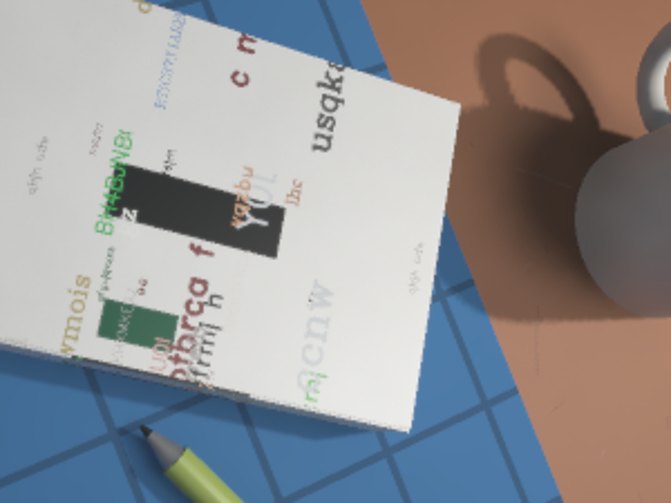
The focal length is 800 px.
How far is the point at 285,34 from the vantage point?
0.323m

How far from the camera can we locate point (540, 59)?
0.370m

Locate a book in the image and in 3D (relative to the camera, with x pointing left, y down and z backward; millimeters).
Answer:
(171, 202), at (55, -16, -262)

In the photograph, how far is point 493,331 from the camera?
334 millimetres

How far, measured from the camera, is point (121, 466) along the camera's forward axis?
0.263 meters

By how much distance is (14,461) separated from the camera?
0.248m

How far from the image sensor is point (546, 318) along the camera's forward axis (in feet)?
1.135

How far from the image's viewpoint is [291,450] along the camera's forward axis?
0.289 metres
